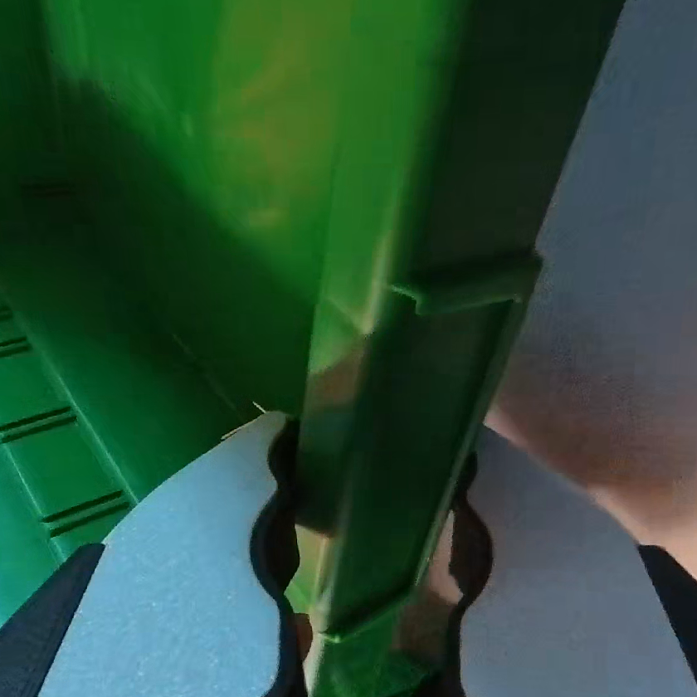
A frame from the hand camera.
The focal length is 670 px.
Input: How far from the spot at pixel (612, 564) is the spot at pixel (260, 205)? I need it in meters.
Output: Roughly 0.144 meters
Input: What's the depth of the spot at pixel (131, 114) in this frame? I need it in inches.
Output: Roughly 10.1 inches
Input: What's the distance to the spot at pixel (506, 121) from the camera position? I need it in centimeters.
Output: Roughly 7.6 centimeters
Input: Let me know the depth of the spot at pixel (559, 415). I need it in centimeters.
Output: Roughly 18.7 centimeters
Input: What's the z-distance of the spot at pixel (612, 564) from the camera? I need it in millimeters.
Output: Roughly 84 millimeters
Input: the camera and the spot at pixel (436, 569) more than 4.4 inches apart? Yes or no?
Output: Yes
